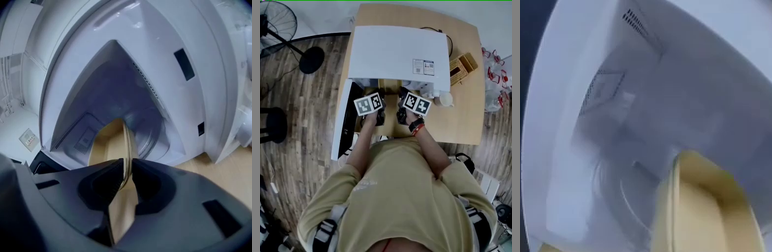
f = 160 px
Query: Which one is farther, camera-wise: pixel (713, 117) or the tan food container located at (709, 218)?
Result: Pixel (713, 117), by depth.
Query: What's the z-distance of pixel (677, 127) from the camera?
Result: Looks like 363 millimeters.
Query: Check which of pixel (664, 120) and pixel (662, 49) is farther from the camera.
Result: My answer is pixel (664, 120).
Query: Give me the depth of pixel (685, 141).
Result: Maybe 363 millimeters.
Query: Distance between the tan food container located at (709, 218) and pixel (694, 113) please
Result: That's roughly 242 millimeters.
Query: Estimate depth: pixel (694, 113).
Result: 349 millimeters.
